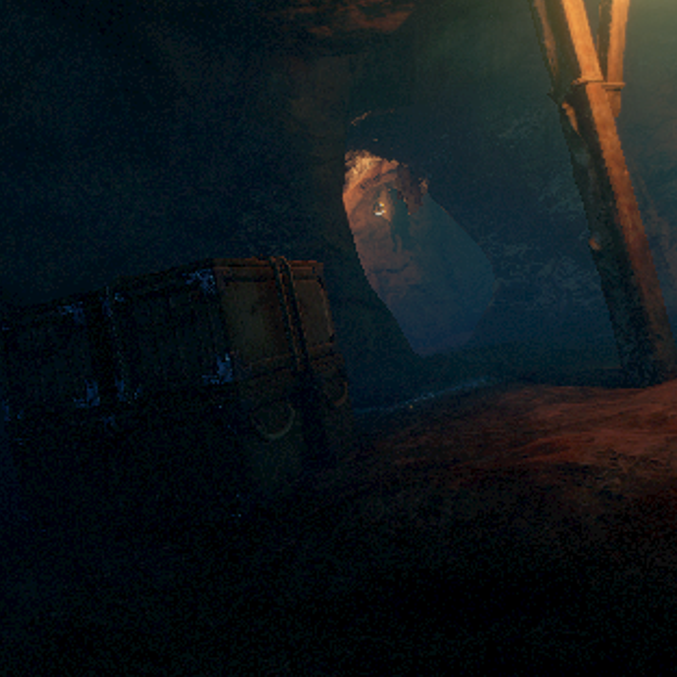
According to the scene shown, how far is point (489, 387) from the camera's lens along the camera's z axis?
865 cm

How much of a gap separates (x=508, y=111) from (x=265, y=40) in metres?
6.02

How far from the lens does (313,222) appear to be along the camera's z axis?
9.76 m

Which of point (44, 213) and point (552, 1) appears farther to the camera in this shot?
point (44, 213)

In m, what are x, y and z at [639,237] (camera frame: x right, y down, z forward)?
(2.74, -0.96, 6.80)

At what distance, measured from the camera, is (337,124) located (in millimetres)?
10103

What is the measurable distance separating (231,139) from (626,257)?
5.58 metres

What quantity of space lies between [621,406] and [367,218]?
15.2m

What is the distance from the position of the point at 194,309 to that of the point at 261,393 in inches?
30.3

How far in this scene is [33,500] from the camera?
515cm

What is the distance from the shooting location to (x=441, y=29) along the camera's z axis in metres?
10.4

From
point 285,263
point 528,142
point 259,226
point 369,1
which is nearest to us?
point 285,263

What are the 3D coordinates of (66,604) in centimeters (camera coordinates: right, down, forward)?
(-138, 134, 349)

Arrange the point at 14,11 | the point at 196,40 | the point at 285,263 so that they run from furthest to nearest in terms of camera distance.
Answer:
the point at 196,40 → the point at 14,11 → the point at 285,263

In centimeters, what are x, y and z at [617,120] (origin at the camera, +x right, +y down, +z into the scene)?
(509, -407, 1331)

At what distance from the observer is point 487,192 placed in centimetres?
1471

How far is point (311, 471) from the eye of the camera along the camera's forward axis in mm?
5349

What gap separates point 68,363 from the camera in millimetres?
4970

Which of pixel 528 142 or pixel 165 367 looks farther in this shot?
pixel 528 142

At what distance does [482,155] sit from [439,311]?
320 inches

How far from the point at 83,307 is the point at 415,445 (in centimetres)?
291

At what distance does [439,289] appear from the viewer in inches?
849
